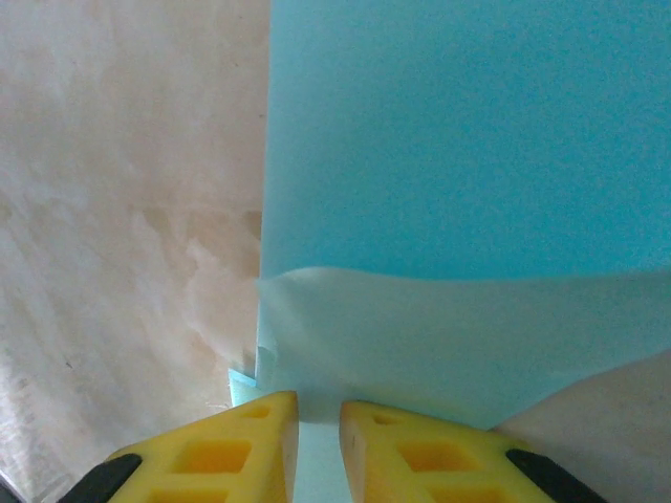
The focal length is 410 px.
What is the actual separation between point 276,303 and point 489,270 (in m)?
0.047

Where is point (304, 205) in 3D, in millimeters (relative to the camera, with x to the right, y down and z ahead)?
(-6, -9, 78)

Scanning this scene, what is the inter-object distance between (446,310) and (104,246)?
10.5 cm

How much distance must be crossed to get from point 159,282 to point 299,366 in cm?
4.8

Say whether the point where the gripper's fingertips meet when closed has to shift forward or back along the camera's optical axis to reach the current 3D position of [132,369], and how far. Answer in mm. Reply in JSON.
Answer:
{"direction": "forward", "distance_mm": 49}

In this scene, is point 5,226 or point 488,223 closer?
point 488,223

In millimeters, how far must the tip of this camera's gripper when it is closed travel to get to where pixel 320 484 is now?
28

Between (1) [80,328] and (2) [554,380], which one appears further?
(1) [80,328]

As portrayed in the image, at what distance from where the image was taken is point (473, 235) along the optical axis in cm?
6.2

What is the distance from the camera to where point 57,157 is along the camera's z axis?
4.77 inches

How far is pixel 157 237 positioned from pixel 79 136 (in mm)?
37

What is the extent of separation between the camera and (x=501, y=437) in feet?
0.227

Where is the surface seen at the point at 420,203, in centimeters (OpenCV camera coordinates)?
(1.3, -0.8, 6.5)

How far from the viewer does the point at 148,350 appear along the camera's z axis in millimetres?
132

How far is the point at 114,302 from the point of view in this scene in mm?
133

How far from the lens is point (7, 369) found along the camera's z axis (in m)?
0.229

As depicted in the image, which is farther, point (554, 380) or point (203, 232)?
point (203, 232)

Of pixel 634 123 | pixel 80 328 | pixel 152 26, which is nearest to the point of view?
pixel 634 123

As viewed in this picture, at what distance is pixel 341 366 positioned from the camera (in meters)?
0.087

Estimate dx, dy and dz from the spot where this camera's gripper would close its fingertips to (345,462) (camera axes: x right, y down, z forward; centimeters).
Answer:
(0.2, 1.1, -0.2)

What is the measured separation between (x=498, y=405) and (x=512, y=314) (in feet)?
0.059

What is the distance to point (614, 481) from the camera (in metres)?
0.064

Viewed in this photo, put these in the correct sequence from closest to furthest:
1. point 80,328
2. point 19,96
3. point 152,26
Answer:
point 152,26 < point 19,96 < point 80,328

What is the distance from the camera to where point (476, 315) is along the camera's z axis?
6.6cm

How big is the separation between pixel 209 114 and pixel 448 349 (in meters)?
0.064

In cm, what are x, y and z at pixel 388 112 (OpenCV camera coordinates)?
(0.8, -2.2, 6.3)

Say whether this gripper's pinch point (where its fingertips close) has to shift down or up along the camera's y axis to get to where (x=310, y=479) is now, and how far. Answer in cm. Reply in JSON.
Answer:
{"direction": "down", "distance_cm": 2.4}
